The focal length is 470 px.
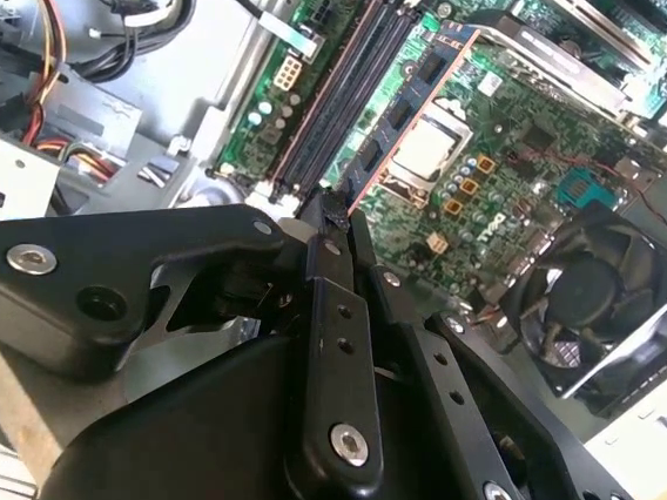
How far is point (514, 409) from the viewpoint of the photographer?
0.095 meters

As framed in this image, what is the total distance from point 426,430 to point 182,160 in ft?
0.909

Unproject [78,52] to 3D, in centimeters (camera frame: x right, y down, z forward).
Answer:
(-16.7, -12.9, 29.4)

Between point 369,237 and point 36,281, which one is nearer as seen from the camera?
point 36,281

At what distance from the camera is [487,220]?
1.164 feet

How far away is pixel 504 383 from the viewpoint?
102 millimetres

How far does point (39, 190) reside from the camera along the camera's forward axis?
17.4cm

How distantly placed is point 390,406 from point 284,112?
0.245m

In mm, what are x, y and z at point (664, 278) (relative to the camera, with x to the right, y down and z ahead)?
(162, 14, 232)

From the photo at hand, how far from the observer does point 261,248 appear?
0.104 metres

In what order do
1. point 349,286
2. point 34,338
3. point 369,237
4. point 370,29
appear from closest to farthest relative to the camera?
point 34,338, point 349,286, point 369,237, point 370,29

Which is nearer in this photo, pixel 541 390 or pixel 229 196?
pixel 541 390

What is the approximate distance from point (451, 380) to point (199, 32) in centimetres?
28.7

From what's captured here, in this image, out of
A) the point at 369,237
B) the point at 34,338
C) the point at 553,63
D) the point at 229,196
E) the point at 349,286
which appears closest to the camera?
the point at 34,338

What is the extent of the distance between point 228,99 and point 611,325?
26.8cm

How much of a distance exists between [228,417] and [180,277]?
0.111ft

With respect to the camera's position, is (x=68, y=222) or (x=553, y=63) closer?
(x=68, y=222)

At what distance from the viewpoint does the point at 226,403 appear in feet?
0.225

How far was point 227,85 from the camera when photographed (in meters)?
0.311

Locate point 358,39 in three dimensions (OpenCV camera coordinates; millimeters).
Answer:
(15, -128, 280)

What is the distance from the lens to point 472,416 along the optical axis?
0.266ft

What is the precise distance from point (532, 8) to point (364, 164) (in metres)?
0.203

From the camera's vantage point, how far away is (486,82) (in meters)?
0.306
